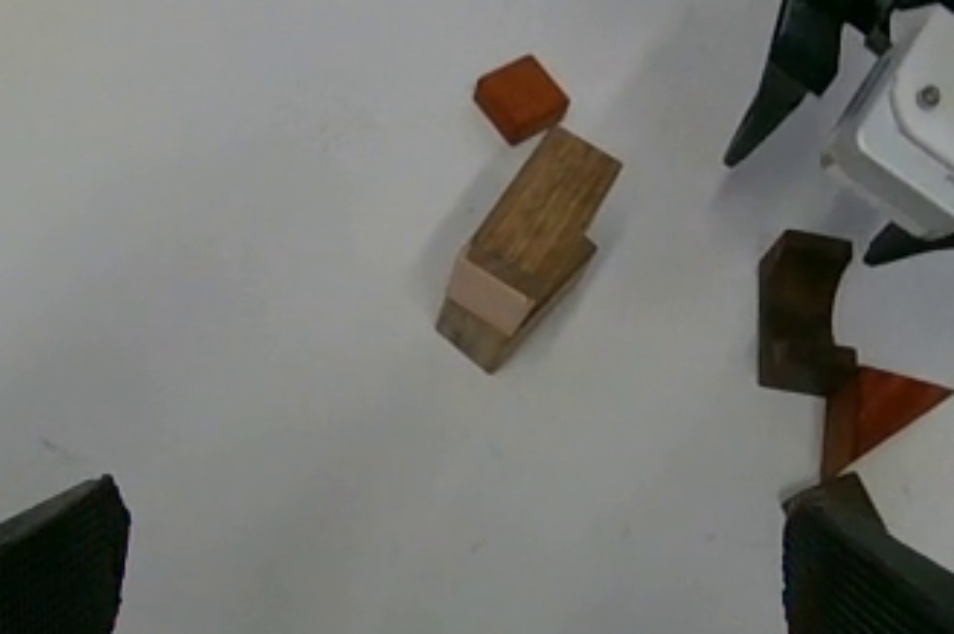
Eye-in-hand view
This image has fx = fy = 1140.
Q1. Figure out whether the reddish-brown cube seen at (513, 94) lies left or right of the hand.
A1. right

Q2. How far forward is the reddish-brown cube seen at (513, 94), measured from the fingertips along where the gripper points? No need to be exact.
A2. 32 cm

